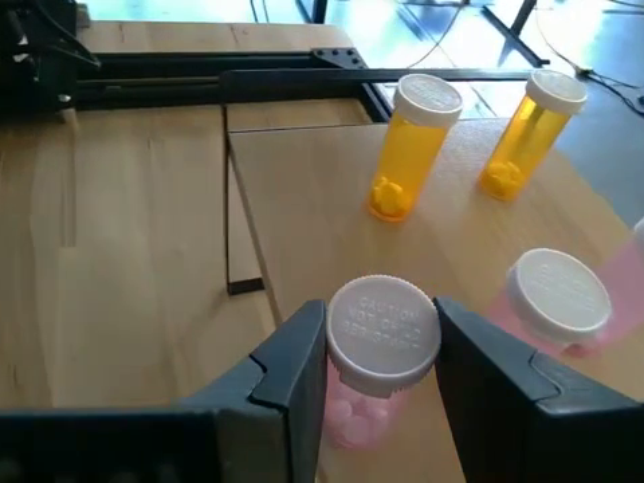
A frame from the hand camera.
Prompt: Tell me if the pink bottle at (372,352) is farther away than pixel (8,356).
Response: no

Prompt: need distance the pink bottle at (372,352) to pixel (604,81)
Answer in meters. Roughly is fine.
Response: about 3.27 m

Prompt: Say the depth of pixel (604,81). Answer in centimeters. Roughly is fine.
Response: about 264 cm

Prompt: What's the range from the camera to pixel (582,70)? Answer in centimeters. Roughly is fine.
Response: about 269 cm

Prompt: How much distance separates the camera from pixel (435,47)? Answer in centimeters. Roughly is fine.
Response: about 257 cm

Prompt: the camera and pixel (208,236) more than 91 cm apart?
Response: no

